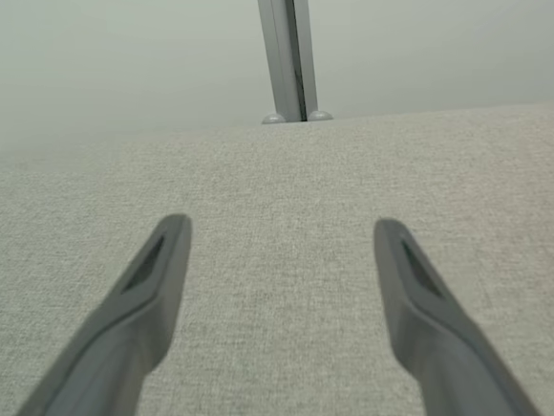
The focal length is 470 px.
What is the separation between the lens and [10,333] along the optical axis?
0.742 ft

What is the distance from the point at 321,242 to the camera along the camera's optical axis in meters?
0.248

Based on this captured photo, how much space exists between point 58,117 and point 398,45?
1.753 feet

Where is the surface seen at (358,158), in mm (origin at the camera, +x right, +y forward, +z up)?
(57, 324, 35)

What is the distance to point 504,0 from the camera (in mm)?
566

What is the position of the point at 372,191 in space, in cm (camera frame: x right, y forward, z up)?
(5.8, 28.3, 1.0)

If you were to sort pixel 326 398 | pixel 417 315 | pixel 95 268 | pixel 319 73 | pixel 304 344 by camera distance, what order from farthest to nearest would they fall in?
pixel 319 73, pixel 95 268, pixel 304 344, pixel 326 398, pixel 417 315

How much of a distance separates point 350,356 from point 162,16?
58.7cm

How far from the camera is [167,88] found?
27.42 inches

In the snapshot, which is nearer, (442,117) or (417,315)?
(417,315)

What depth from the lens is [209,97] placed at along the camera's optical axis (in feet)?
2.287

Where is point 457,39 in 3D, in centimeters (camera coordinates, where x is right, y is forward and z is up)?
(23.5, 60.0, 22.1)

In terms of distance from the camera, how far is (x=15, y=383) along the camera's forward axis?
7.97 inches

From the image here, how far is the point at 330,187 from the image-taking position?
29.3 cm

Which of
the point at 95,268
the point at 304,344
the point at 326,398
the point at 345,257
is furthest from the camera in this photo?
the point at 95,268

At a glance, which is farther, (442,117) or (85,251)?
(442,117)

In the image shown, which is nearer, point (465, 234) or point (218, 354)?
point (218, 354)

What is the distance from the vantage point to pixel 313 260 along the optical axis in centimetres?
23.7

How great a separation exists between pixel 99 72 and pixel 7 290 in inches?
20.53

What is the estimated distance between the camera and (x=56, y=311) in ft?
0.770

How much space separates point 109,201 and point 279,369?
188 mm

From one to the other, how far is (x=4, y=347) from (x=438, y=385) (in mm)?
217

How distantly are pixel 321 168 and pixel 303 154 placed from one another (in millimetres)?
29
